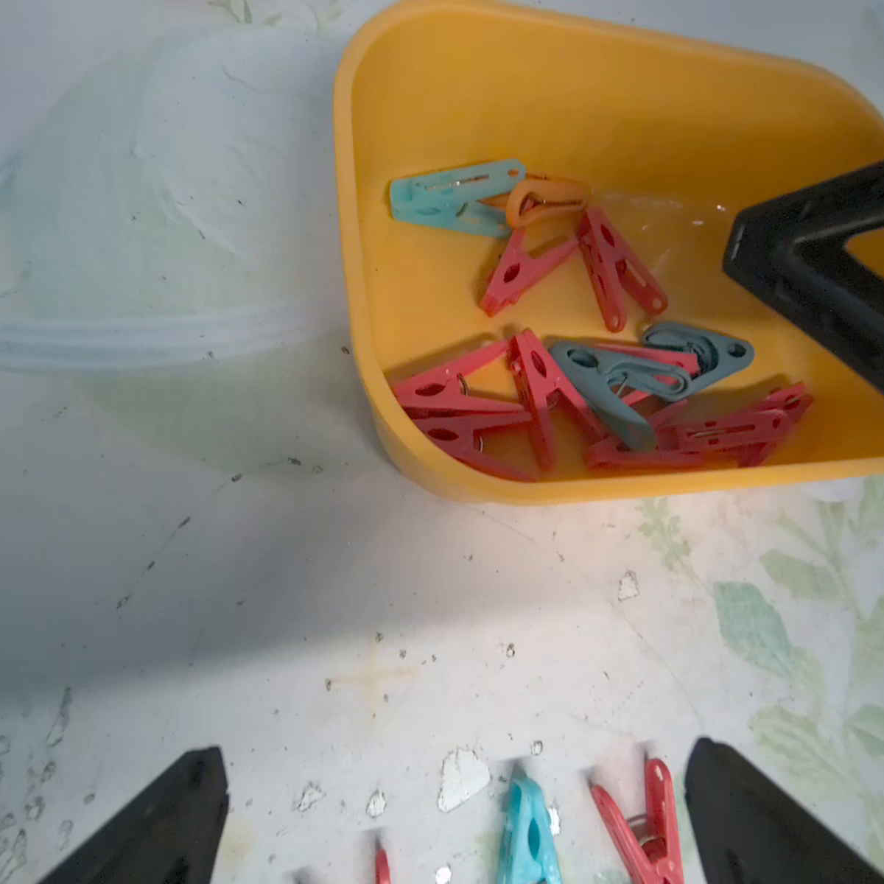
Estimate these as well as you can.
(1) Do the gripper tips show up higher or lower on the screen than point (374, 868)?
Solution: Higher
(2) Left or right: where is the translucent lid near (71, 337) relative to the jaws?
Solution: Left
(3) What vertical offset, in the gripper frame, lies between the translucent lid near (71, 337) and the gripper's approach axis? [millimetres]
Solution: Up: 48 millimeters
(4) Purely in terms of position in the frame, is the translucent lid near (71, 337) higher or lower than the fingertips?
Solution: Higher
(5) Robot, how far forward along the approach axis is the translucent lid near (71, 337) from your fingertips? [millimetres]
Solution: ~117 millimeters
